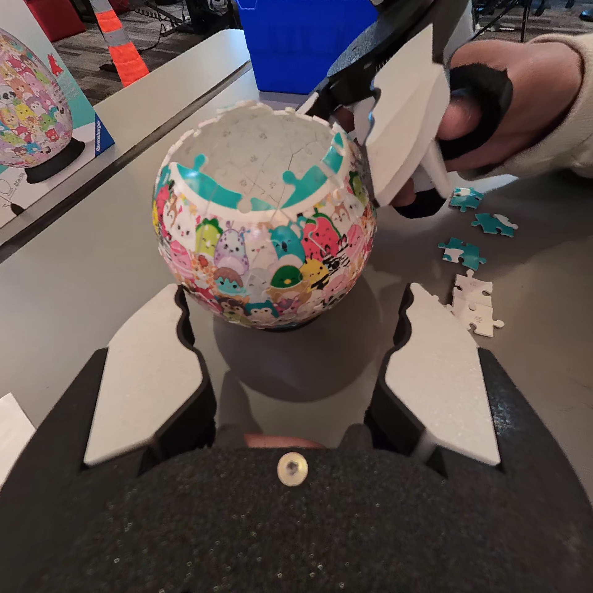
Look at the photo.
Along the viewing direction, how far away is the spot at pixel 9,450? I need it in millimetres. Around 163 millimetres.
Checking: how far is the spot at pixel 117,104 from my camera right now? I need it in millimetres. Around 412 millimetres.
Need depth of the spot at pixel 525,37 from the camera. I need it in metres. Around 2.13 metres.
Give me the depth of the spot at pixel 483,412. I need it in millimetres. Around 63 millimetres.
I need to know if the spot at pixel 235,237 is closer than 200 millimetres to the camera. Yes.
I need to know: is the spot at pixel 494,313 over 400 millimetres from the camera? No.
